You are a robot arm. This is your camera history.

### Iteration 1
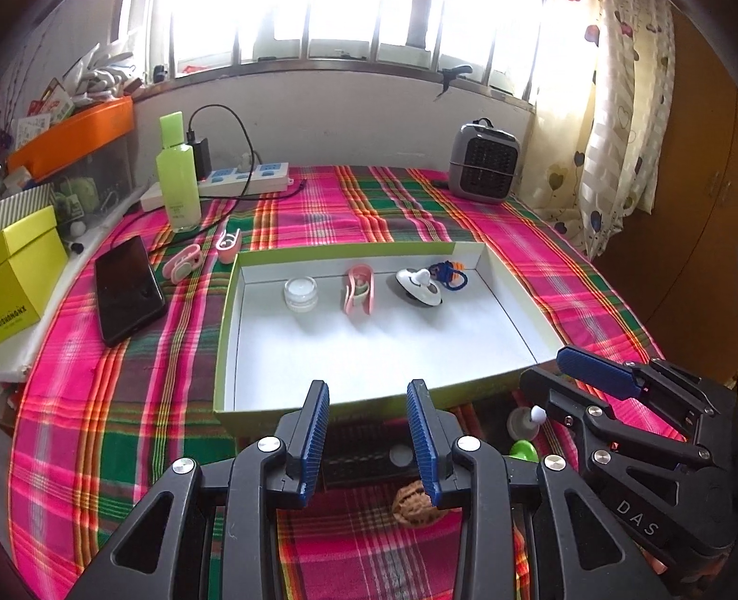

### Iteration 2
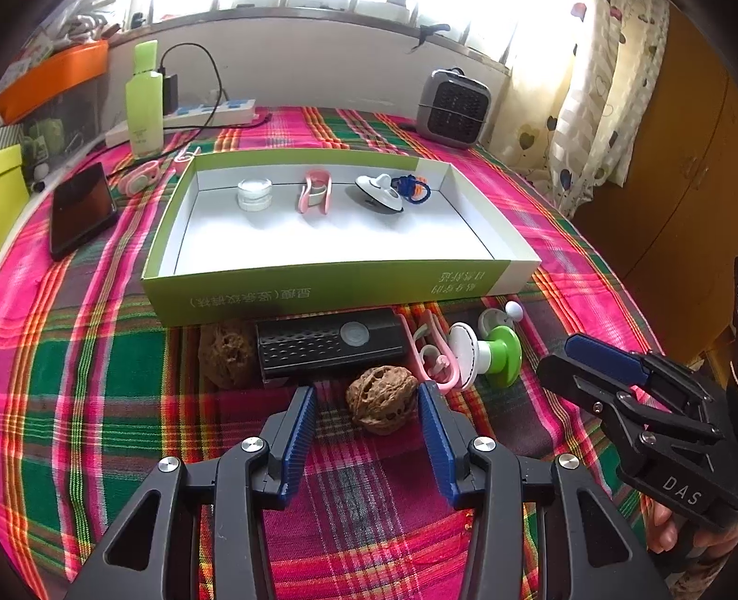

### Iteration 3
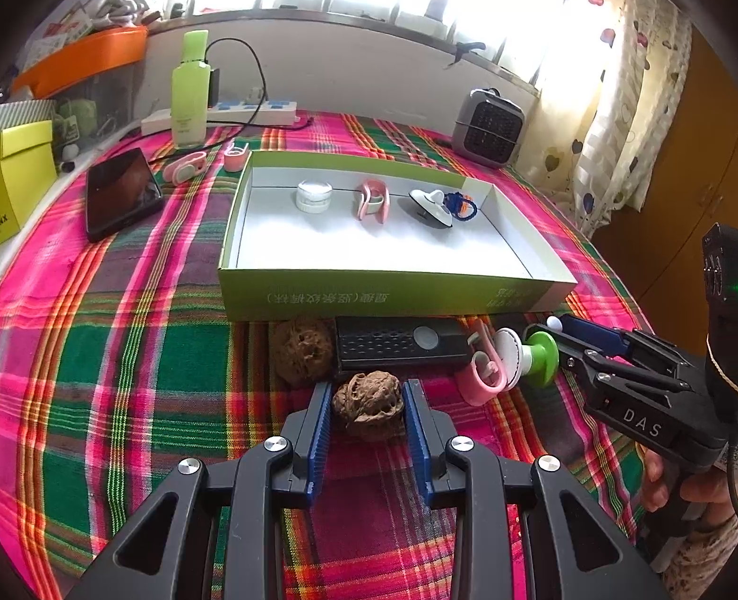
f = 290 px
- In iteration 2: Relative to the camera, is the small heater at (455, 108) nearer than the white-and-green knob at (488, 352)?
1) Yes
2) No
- 2
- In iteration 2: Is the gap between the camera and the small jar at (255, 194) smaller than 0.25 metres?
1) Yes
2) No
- 1
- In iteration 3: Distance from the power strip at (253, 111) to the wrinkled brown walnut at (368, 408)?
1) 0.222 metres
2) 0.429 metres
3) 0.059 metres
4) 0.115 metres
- 2
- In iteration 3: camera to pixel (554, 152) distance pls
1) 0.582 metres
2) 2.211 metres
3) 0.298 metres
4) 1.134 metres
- 1
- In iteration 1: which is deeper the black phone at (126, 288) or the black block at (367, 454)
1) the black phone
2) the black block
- 1
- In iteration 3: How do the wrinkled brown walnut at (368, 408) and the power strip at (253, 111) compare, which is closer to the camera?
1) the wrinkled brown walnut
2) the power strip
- 1
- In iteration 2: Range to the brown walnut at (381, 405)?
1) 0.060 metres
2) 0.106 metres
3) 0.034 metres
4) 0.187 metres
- 2
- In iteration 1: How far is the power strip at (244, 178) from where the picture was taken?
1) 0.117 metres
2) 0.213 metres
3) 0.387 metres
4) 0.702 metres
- 3
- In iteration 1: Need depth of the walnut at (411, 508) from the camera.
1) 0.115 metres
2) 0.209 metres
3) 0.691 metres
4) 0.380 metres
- 1
